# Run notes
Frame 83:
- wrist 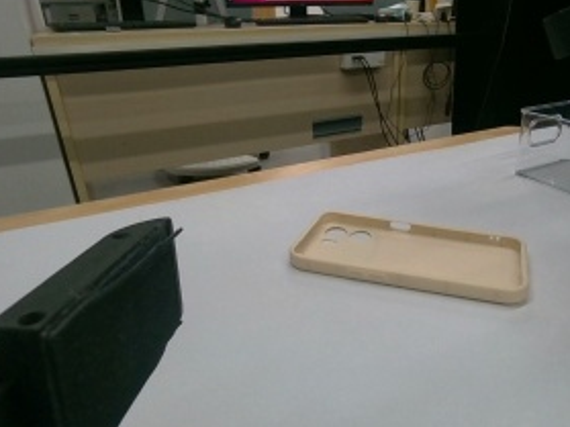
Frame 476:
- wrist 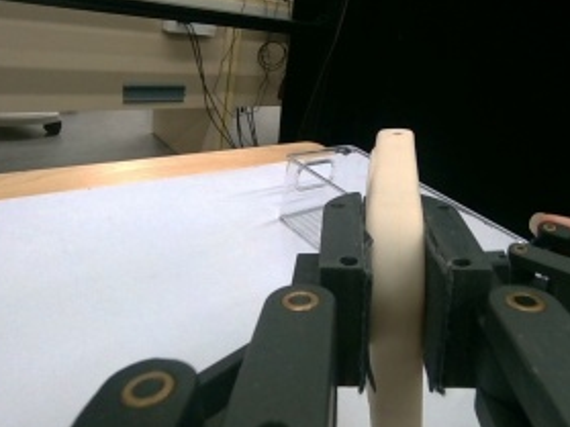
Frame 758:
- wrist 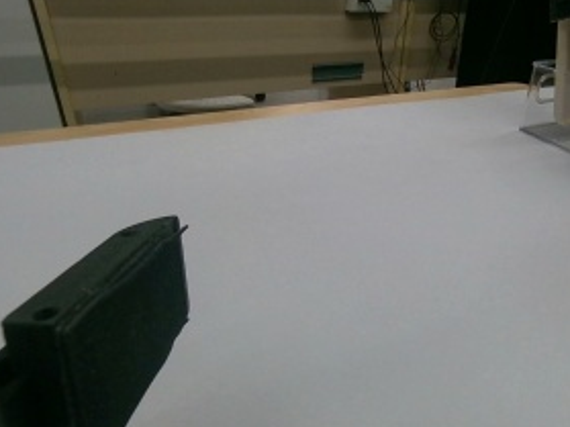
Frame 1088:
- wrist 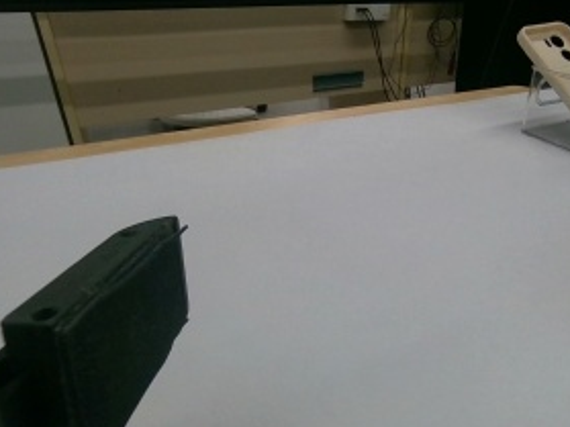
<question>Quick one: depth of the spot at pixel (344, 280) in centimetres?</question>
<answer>26.2</answer>
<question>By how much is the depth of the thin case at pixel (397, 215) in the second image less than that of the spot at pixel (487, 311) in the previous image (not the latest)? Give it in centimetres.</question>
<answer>13.1</answer>
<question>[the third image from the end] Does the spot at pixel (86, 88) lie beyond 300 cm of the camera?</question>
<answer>Nope</answer>
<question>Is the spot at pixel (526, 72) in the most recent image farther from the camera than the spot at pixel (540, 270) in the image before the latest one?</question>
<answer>Yep</answer>
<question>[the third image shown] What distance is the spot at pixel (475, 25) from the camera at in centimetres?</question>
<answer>141.5</answer>
